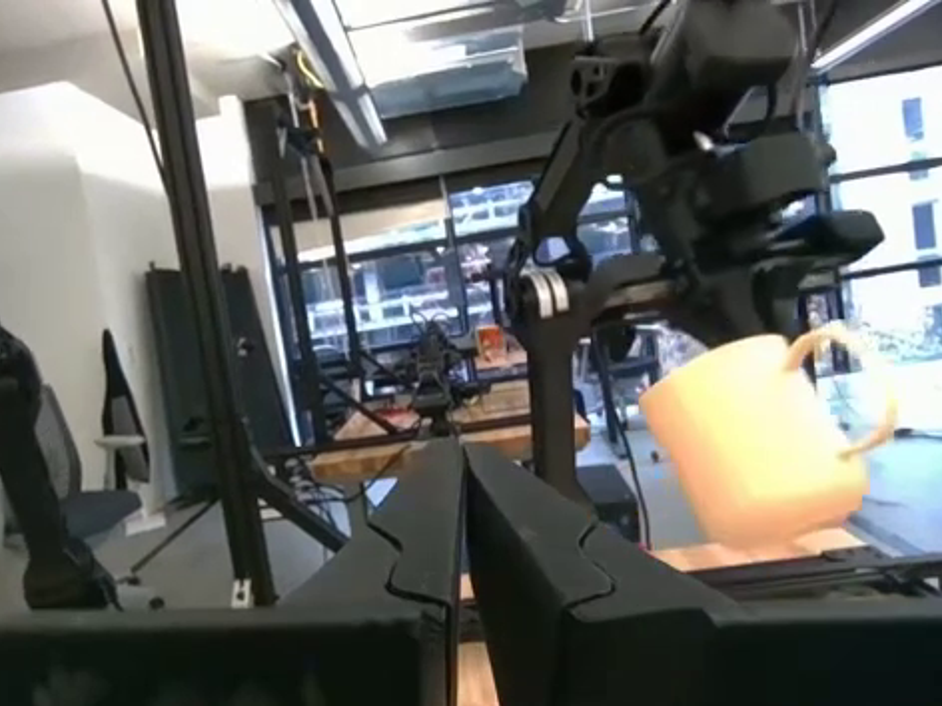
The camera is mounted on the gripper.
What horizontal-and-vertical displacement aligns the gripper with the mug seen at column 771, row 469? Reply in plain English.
Jog 16.8 centimetres to the right and 11.1 centimetres down.
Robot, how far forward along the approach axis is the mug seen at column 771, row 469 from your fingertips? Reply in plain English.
Still 18.7 centimetres.
